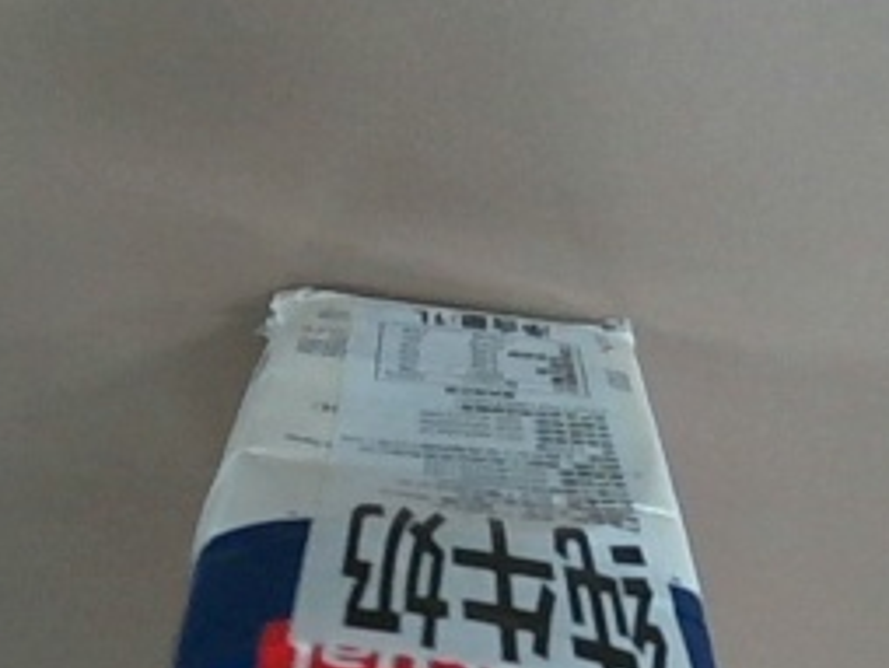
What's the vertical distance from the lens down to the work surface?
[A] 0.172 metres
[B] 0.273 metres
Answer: B
